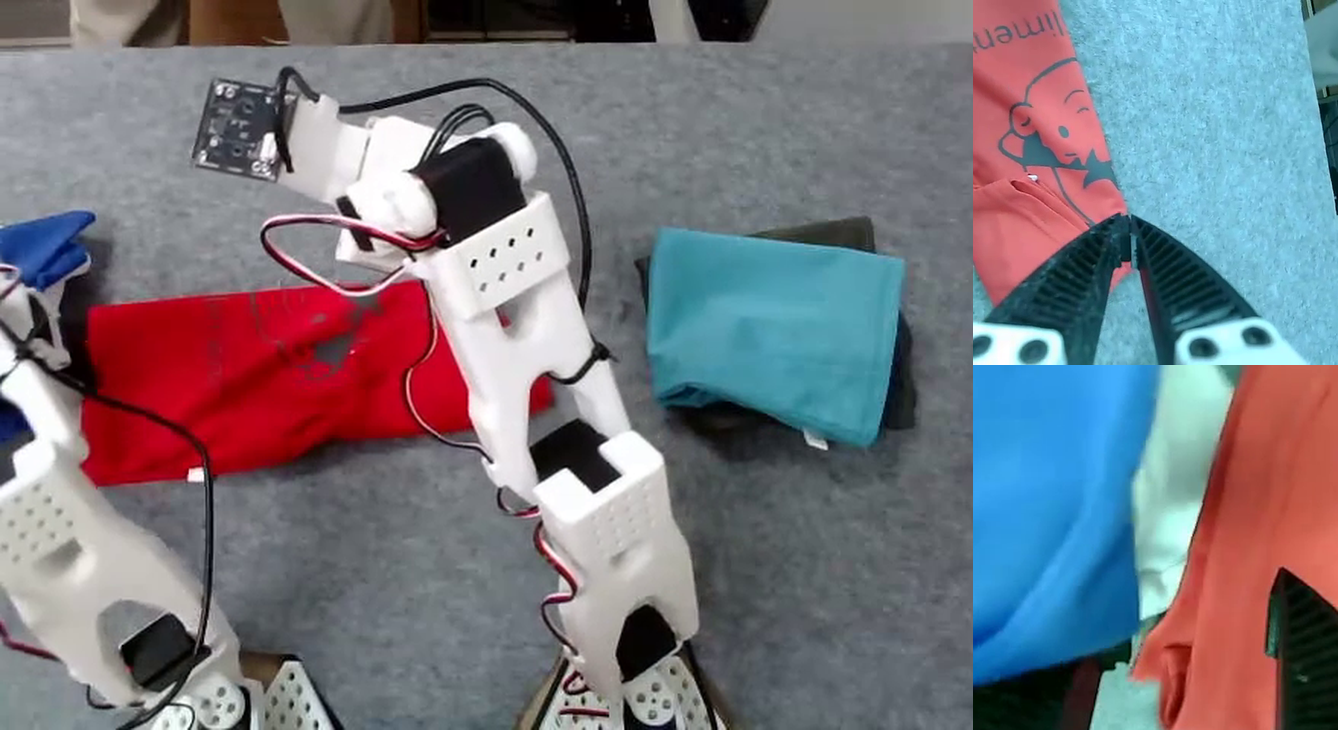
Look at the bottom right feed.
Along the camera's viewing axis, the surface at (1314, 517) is 5.7 in out.
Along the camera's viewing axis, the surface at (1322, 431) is 5.3 in out.
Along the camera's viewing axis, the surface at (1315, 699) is 3.6 in out.
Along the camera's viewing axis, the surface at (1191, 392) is 5.1 in out.
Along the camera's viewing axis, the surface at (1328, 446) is 5.4 in out.
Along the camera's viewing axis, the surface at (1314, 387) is 5.1 in out.
